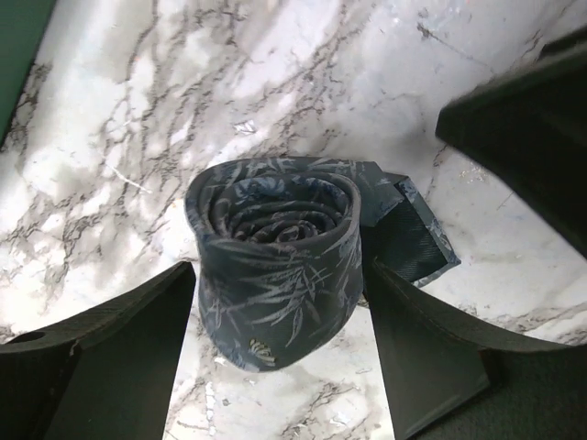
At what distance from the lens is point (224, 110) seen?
0.632 ft

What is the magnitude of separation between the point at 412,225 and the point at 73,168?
20.3 centimetres

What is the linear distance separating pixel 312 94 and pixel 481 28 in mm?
82

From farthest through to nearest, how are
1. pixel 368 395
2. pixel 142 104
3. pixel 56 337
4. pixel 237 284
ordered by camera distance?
pixel 368 395, pixel 142 104, pixel 237 284, pixel 56 337

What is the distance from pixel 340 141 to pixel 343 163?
0.016m

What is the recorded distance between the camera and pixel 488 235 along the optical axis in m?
0.192

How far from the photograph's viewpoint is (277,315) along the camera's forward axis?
136 millimetres

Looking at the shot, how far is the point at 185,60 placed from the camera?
0.614 feet

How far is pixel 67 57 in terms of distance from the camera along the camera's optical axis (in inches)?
7.75

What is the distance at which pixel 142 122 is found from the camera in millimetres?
202

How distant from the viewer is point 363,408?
24.6 centimetres

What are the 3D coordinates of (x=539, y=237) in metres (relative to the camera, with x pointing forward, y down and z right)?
(0.188, 0.007, 0.128)

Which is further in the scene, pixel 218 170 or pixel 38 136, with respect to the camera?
pixel 38 136

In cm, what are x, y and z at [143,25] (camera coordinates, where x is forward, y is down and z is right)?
(18.4, -10.3, -7.9)

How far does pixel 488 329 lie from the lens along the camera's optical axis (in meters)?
0.079

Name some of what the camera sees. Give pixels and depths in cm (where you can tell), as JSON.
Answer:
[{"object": "blue-grey patterned tie", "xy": [276, 248]}, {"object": "marble table", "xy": [184, 92], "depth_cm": 19.3}]

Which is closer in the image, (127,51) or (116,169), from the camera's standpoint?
(127,51)

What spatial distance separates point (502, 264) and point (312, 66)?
14.7 cm
